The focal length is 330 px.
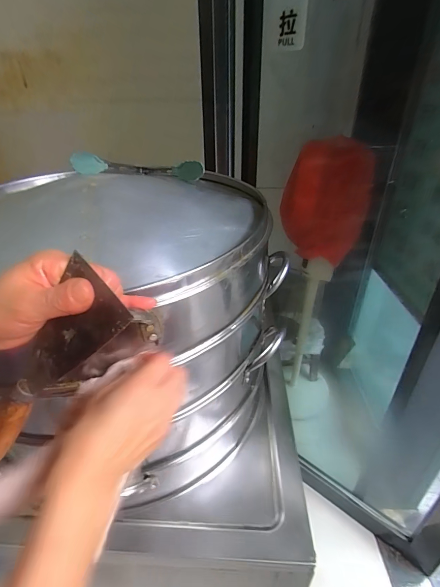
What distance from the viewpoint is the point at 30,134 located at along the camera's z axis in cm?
142.7

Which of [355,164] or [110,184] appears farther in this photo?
[355,164]

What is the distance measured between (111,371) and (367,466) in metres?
1.222

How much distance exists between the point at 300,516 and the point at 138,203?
0.515m

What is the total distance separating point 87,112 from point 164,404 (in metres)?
1.491

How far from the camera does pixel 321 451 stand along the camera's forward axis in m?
1.316

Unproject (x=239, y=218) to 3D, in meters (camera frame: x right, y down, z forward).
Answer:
(0.028, -0.109, 0.473)

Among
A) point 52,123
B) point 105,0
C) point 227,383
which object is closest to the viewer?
point 227,383

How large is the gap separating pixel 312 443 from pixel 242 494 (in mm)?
904

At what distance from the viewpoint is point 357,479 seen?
1.189 m

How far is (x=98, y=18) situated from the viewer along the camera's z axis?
45.00 inches

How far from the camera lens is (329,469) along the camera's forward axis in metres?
1.254

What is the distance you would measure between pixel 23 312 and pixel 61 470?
0.121m

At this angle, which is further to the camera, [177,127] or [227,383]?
[177,127]

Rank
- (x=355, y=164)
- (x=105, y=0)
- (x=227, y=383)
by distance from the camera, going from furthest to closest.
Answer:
(x=105, y=0) > (x=355, y=164) > (x=227, y=383)

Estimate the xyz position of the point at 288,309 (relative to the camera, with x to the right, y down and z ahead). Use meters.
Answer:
(0.335, 0.078, 1.603)

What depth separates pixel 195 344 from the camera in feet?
1.261

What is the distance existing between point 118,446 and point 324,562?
1205mm

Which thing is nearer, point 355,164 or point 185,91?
point 355,164

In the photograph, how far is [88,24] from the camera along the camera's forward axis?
3.854 ft

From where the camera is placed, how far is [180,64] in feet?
3.756

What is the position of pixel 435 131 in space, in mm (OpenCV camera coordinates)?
(630, -473, 953)

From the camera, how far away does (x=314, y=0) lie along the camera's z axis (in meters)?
1.025
